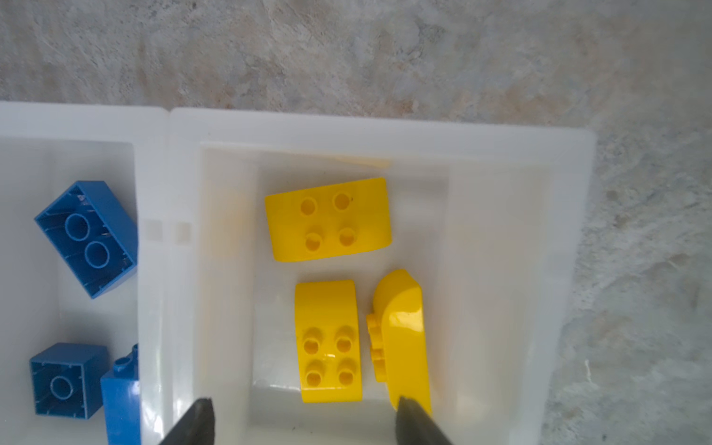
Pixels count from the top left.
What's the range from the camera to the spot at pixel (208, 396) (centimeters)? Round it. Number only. 11
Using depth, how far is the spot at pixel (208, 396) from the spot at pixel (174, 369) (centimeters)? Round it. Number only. 2
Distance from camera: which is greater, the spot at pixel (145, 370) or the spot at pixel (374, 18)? spot at pixel (374, 18)
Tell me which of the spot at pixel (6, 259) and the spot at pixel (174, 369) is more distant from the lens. spot at pixel (6, 259)
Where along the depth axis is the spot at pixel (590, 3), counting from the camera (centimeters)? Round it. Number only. 17
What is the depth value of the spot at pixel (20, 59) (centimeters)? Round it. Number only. 15
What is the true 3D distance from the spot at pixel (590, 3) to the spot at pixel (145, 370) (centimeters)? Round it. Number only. 24
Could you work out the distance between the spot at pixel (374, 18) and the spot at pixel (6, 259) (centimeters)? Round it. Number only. 22
